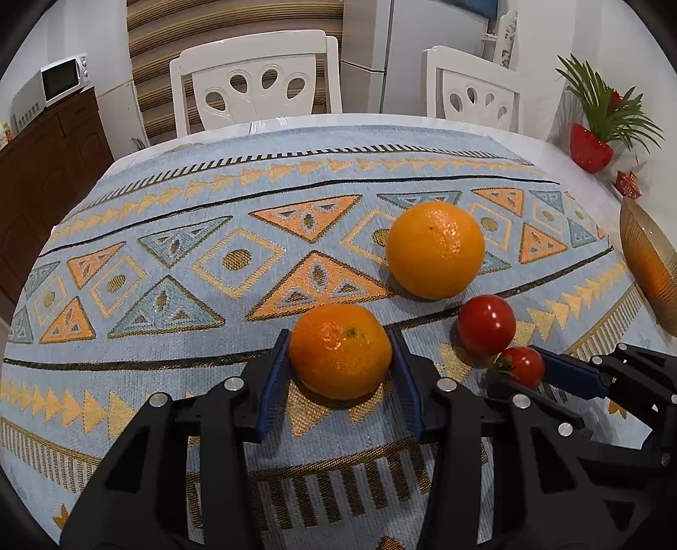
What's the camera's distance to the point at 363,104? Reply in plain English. Depth: 96.4 centimeters.
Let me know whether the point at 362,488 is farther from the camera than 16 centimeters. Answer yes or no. no
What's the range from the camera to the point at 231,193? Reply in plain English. I'd estimate 20.0 centimeters.
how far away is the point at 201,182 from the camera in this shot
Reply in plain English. Somewhere near 21.0 centimeters.
